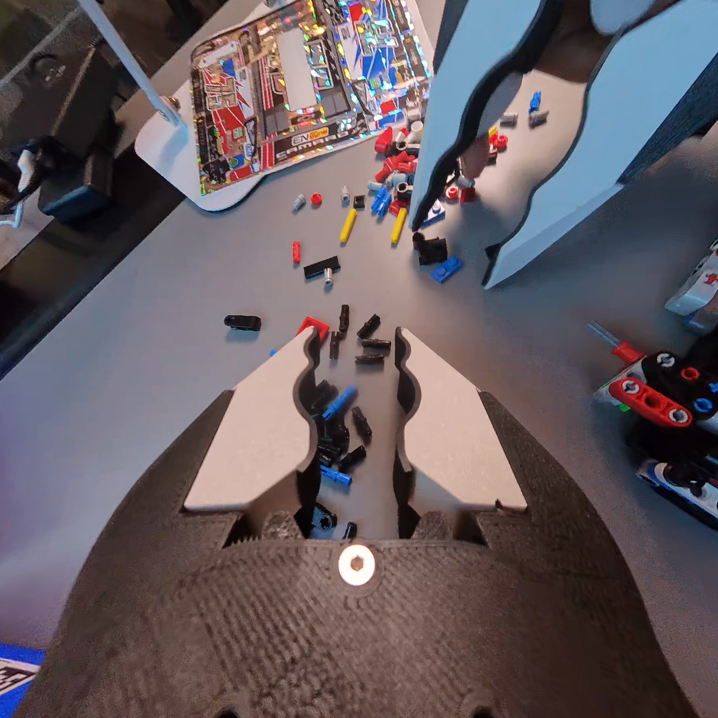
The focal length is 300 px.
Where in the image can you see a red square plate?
[318, 325]

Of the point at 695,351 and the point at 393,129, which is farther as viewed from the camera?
the point at 393,129

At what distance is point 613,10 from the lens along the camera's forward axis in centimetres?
10.2

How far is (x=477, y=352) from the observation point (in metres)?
0.157

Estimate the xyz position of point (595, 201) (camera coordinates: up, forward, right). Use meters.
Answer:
(0.058, 0.110, 0.087)

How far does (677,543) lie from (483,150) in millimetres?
201

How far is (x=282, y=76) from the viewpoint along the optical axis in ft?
0.797

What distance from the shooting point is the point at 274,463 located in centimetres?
7.1

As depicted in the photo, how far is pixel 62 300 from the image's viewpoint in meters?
0.254

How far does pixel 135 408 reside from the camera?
0.203 meters

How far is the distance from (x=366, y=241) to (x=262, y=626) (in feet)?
0.621

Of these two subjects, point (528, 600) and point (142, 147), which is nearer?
point (528, 600)

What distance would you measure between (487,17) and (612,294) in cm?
12.5

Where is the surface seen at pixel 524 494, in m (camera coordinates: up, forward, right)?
(-0.029, 0.065, 0.036)

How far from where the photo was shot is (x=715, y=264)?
12.9 cm

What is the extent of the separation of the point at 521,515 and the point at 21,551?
0.972 feet

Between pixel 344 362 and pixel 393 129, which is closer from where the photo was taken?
pixel 344 362

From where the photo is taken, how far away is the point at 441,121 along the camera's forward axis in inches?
5.07
